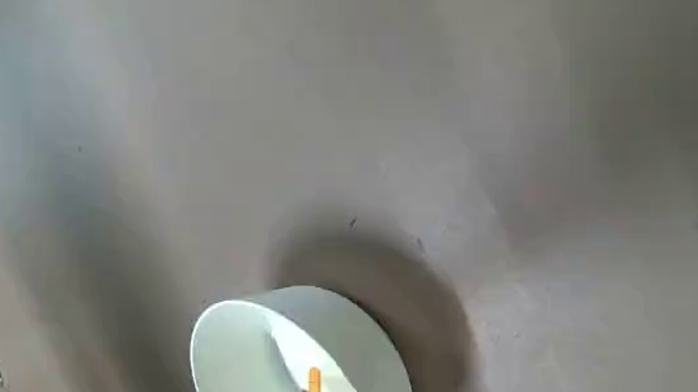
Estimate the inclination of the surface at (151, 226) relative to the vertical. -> Around 90 degrees.
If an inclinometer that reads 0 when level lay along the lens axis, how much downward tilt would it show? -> Around 51 degrees.
